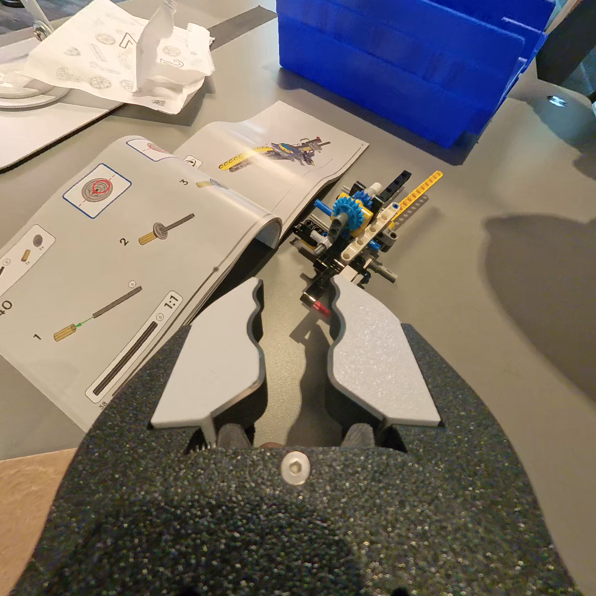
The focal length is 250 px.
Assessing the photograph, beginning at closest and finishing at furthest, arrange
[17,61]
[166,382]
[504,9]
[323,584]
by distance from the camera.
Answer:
[323,584]
[166,382]
[17,61]
[504,9]

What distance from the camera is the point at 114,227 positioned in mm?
159

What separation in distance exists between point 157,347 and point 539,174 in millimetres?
451

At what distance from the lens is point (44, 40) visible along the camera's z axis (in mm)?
249

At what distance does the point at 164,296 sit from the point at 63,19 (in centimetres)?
47.8

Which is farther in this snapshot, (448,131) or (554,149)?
(554,149)

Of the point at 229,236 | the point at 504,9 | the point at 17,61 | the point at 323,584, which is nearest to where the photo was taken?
the point at 323,584

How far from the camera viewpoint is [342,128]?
0.30 meters

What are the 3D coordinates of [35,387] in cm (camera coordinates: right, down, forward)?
(-14.3, 4.9, 13.6)

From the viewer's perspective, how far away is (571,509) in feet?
0.47

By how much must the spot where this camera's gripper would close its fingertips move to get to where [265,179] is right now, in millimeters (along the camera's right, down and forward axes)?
(-28, -93, 72)

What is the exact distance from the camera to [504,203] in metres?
0.27

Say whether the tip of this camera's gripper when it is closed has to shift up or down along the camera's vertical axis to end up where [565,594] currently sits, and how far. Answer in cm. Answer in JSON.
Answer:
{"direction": "down", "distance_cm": 5.6}

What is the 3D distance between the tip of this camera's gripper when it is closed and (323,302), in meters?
0.04

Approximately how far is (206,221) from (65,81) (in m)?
0.24

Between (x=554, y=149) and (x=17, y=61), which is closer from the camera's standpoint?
(x=17, y=61)

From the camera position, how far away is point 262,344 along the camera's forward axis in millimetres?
165

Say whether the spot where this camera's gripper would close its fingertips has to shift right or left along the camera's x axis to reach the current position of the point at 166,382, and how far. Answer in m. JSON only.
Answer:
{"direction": "left", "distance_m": 0.037}

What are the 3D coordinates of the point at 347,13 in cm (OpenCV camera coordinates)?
(5.3, -30.6, 26.8)

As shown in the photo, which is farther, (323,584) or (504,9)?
(504,9)

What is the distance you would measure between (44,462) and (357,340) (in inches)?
6.17

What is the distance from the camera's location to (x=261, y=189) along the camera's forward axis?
0.21 m

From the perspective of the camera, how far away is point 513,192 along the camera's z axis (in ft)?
0.93

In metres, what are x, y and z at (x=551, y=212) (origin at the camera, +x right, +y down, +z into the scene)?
(0.280, -0.094, 0.276)

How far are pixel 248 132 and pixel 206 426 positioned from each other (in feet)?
0.92

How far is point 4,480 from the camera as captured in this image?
114 mm

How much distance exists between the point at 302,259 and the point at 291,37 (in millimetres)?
316
